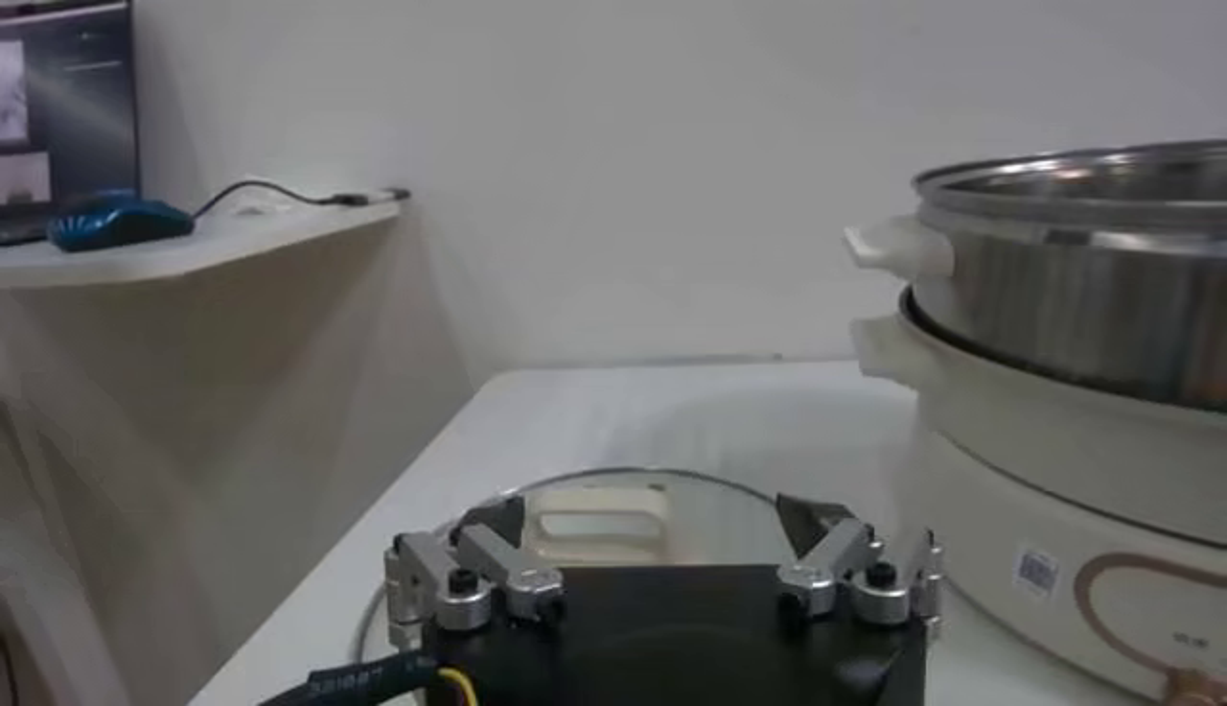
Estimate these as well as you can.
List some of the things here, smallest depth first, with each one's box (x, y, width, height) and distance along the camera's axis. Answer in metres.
1. stainless steel steamer pot: [845, 140, 382, 271]; 0.239 m
2. white electric cooker: [853, 295, 374, 411]; 0.270 m
3. blue computer mouse: [48, 192, 146, 59]; 0.470 m

